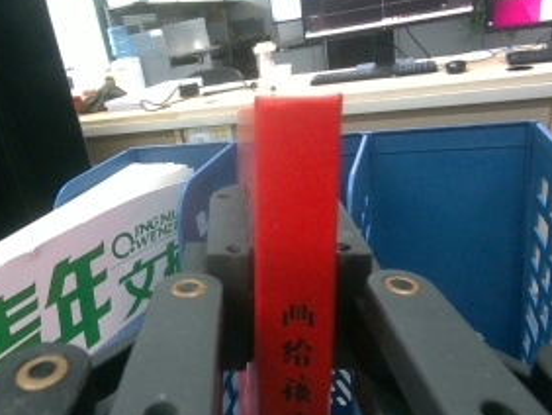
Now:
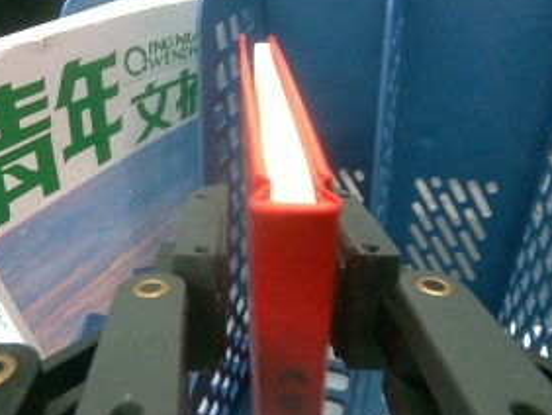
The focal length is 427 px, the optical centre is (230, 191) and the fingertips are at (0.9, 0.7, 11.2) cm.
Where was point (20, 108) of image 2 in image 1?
[11, 316]
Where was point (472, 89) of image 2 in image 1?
[443, 251]
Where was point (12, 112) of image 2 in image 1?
[3, 321]
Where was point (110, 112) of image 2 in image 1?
[99, 297]
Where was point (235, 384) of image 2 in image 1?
out of view
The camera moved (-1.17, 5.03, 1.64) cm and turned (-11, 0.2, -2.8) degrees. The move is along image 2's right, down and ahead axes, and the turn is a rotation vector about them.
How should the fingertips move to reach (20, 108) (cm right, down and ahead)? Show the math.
In image 1: (11, 316)
Lens distortion: small
With the camera's turn undone = (11, 316) rotated by (11, -0.2, 2.8) degrees = (13, 221)
Parallax in y = 221 − 108 = 113 px
Pixels from centre = 221 − 191 = 30 px
Depth = (focal length × move down − pixels from centre × move ahead) / parallax = (427 × 5.03 − 30 × 1.64) / 113 = (2147.81 − 49.2) / 113 = 2098.61 / 113 = 18.6 cm
Right of the camera = (x − centre x) × depth / focal length = (20 − 230) × 18.6 / 427 = -9.1 cm
Down from the camera = (y − centre y) × depth / focal length = (108 − 191) × 18.6 / 427 = -3.6 cm
Offset = (right, down, depth) − fingertips = (-9.1, -3.6, 18.6) − (0.9, 0.7, 11.2) = (-10.0, -4.3, 7.4) cm
Between the fingers? no
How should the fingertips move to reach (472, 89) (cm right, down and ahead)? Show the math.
In image 1: (443, 251)
Lens distortion: small
With the camera's turn undone = (443, 251) rotated by (11, -0.2, 2.8) degrees = (438, 179)
Parallax in y = 179 − 89 = 90 px
Pixels from centre = 179 − 191 = -12 px
Depth = (focal length × move down − pixels from centre × move ahead) / parallax = (427 × 5.03 − (-12) × 1.64) / 90 = (2147.81 − (-19.68)) / 90 = 2167.49 / 90 = 24.1 cm
Right of the camera = (x − centre x) × depth / focal length = (472 − 230) × 24.1 / 427 = 13.7 cm
Down from the camera = (y − centre y) × depth / focal length = (89 − 191) × 24.1 / 427 = -5.8 cm
Offset = (right, down, depth) − fingertips = (13.7, -5.8, 24.1) − (0.9, 0.7, 11.2) = (12.8, -6.5, 12.9) cm
Between the fingers? no
